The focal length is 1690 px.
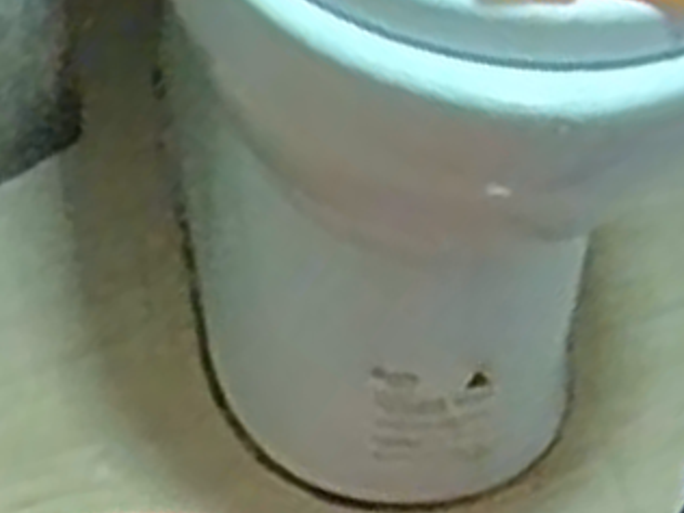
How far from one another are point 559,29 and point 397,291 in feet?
0.825

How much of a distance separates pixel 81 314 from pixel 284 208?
0.274 m

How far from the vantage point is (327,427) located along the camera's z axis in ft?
3.384

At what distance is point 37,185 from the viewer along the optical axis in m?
1.244

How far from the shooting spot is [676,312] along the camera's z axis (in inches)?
46.53

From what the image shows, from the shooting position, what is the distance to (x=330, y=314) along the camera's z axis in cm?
98.2

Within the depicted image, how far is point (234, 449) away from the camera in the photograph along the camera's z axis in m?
1.078

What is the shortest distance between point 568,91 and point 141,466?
45.0 centimetres

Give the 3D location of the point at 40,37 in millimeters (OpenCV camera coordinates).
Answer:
(-221, -159, 1230)

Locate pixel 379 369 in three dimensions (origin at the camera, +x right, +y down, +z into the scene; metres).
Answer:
(0.022, 0.066, 0.996)

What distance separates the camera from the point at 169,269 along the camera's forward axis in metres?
1.206

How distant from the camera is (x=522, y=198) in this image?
84.1cm

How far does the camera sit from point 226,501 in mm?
1064

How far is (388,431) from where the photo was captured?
102.6cm

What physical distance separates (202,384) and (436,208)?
11.97 inches

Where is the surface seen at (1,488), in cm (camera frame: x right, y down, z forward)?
(-21.4, 14.5, 104.5)

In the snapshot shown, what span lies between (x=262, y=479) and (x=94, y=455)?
0.110 metres
